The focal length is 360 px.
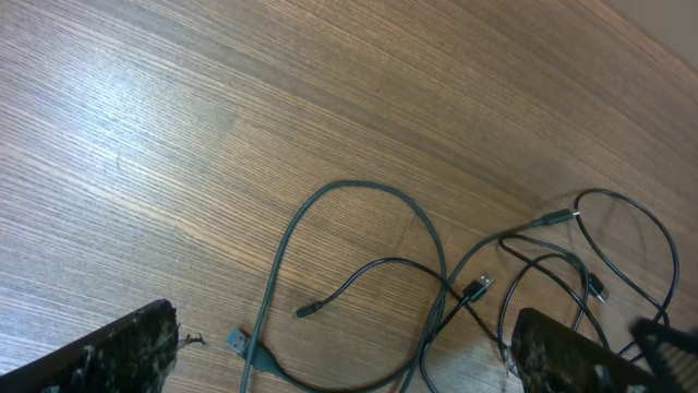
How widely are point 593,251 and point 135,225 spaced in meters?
0.413

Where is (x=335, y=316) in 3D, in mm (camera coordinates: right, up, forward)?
(-12, -95, 285)

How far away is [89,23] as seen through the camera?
0.813 feet

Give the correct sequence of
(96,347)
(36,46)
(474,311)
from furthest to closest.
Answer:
(474,311)
(36,46)
(96,347)

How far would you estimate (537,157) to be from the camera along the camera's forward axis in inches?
13.35

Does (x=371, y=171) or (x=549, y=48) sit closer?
(x=371, y=171)

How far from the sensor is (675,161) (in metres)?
0.386

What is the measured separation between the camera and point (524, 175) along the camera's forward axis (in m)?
0.335

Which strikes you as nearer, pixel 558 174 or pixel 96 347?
pixel 96 347

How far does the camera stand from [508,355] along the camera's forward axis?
0.324m

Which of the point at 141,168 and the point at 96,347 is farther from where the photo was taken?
the point at 141,168

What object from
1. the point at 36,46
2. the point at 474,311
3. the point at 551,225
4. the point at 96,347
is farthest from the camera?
the point at 551,225

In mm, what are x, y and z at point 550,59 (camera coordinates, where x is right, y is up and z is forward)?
(199, 137, 347)

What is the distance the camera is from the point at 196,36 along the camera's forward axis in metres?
0.266

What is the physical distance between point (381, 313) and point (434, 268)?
61mm

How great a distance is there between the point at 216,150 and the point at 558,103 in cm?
32.4

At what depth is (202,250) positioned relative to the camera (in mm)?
262

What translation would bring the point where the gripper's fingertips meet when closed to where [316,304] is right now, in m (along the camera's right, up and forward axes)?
(-0.025, -0.051, 0.185)

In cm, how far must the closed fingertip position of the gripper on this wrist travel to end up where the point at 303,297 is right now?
19.3

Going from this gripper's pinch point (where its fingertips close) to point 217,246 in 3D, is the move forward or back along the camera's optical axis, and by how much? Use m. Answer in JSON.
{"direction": "forward", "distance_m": 0.169}

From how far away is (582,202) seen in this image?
0.351 metres

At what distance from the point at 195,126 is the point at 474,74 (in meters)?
0.246

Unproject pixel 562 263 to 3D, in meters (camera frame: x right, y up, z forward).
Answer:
(0.207, -0.064, 0.343)

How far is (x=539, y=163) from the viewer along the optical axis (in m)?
0.339

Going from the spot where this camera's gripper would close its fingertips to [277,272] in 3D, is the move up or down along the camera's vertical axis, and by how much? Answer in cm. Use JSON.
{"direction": "down", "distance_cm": 2.4}

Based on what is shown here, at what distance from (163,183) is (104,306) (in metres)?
0.093

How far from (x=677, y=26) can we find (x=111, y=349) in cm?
53.2
